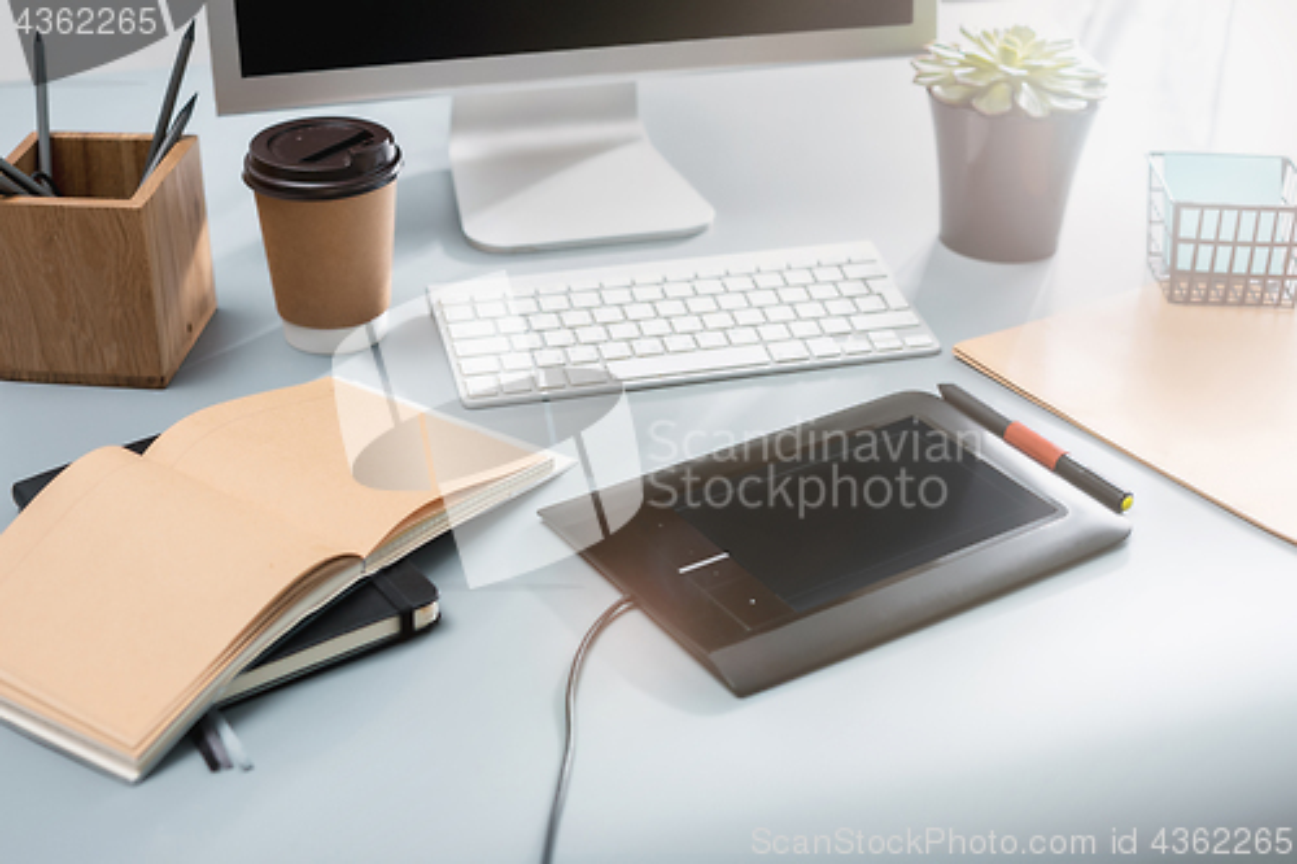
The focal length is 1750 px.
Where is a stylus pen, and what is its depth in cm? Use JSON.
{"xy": [1038, 450], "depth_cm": 91.6}
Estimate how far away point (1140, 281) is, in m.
1.10
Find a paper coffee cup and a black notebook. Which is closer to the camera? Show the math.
Paper coffee cup: pixel (328, 227), depth ≈ 96.0 cm
Black notebook: pixel (325, 629), depth ≈ 78.8 cm
Depths: 78.8 < 96.0
Closer: black notebook
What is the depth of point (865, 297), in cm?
104.8
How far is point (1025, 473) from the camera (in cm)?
90.3
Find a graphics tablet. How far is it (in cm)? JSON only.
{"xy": [836, 538], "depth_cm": 85.5}
